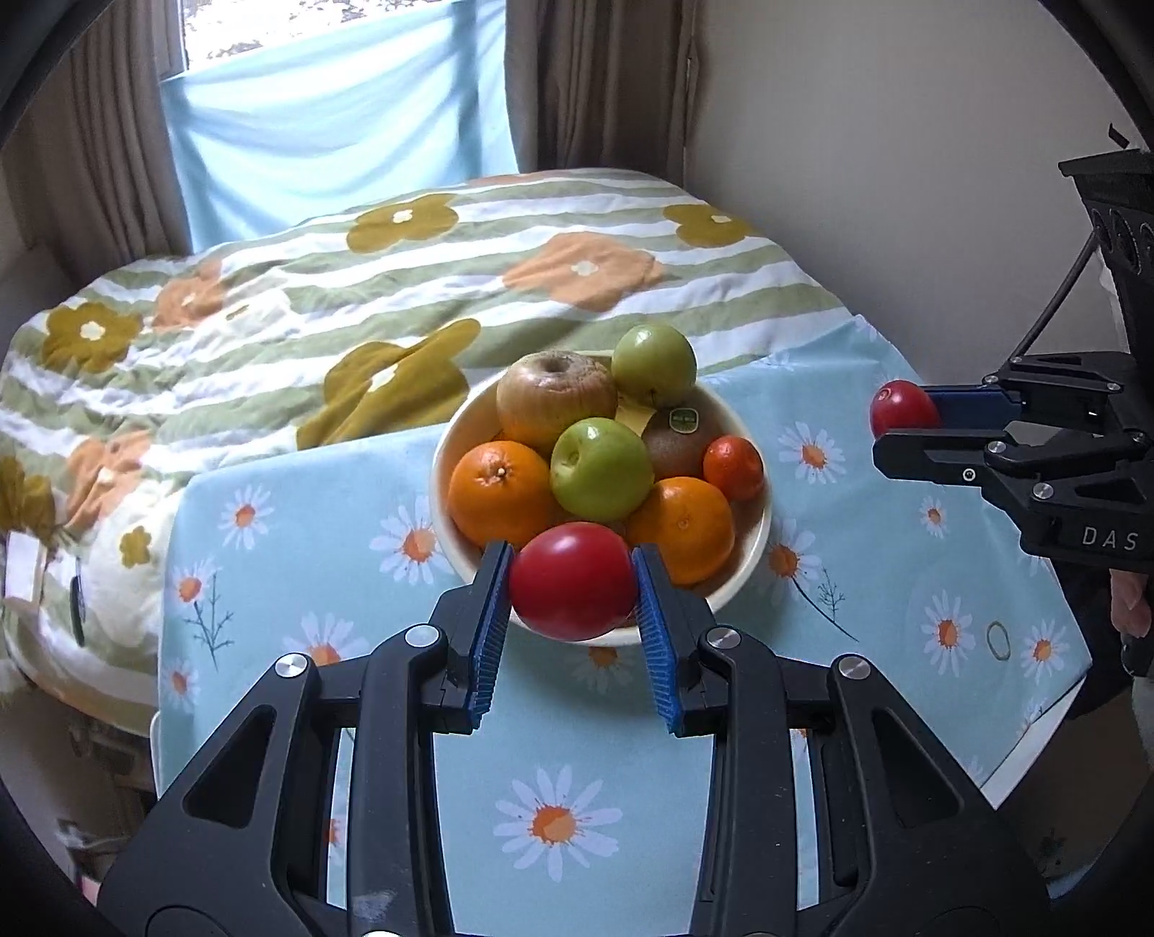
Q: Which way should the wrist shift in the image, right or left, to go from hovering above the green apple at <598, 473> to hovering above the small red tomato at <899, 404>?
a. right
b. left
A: a.
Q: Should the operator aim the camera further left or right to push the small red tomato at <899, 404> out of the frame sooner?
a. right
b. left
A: b.
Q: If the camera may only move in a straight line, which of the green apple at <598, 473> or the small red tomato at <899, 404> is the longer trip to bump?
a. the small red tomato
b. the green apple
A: b.
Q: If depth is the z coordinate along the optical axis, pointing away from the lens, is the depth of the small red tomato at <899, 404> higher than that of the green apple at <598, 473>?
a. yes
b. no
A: b.
